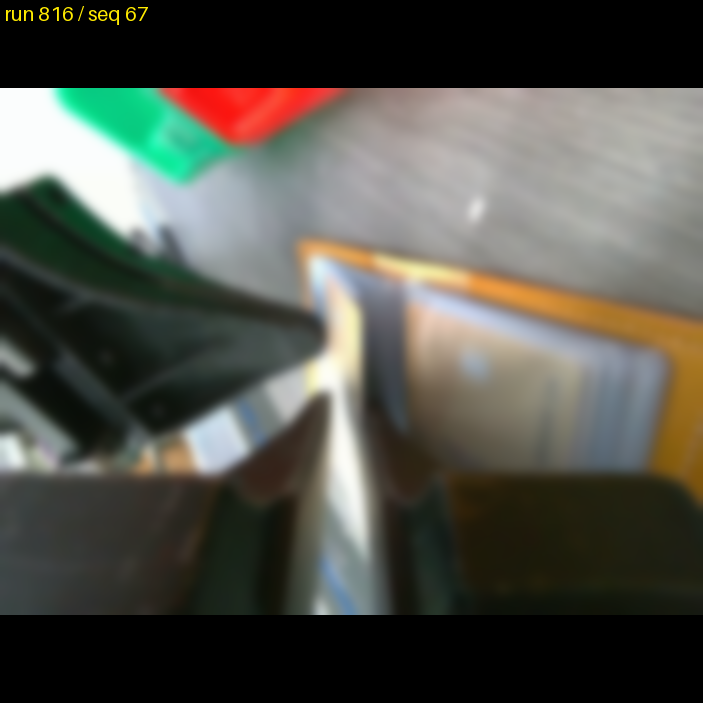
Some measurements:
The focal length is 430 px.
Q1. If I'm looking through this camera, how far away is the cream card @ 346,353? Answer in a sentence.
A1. The cream card @ 346,353 sits about 5.9 inches away.

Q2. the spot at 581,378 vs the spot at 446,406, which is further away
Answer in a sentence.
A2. It would be the spot at 446,406.

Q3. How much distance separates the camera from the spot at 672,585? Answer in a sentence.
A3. It's 1.2 inches away.

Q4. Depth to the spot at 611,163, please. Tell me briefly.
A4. Close to 3.0 inches.

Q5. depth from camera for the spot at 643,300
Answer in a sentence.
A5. The camera is 3.0 inches from the spot at 643,300.

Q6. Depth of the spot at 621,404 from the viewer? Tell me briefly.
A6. Close to 3.1 inches.

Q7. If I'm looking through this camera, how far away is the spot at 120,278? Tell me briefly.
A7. Roughly 5.9 inches from the viewpoint.

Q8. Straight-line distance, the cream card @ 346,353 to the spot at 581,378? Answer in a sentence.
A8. I'd say 3.2 inches.

